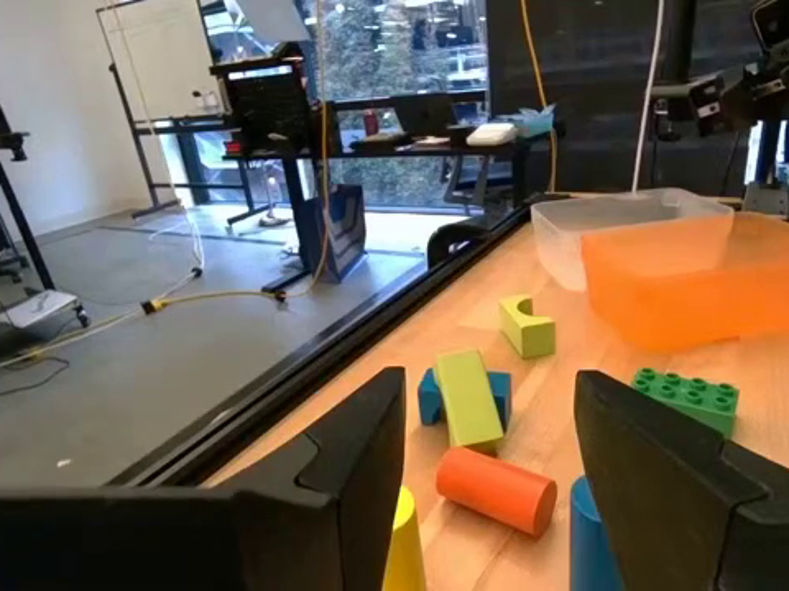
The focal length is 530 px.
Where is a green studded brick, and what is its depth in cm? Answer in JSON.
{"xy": [707, 401], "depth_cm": 33.3}
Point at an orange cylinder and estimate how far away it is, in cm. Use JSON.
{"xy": [487, 485], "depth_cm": 28.1}
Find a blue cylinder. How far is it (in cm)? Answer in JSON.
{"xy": [594, 567], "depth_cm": 22.1}
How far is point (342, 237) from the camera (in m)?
3.079
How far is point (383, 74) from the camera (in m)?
3.514
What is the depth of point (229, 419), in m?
0.373
